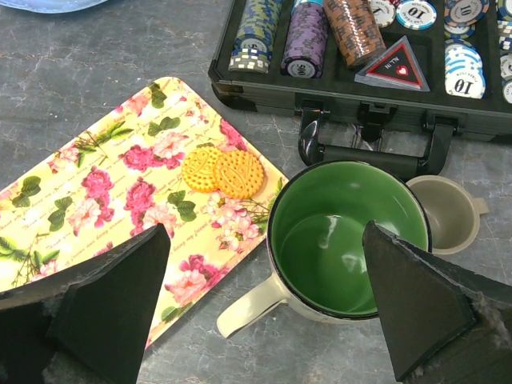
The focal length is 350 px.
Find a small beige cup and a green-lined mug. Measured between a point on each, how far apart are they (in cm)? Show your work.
Small beige cup: pixel (453, 208), depth: about 29.2 cm
Green-lined mug: pixel (342, 194), depth: about 27.7 cm
Offset across the image: about 9.9 cm
Depth offset = 29.2 - 27.7 = 1.5 cm
Straight-line distance = sqrt(offset across the image^2 + depth offset^2) = sqrt(9.9^2 + 1.5^2) = 10.0 cm
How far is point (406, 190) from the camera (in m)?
0.221
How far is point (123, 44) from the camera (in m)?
0.423
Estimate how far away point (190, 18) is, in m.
0.435
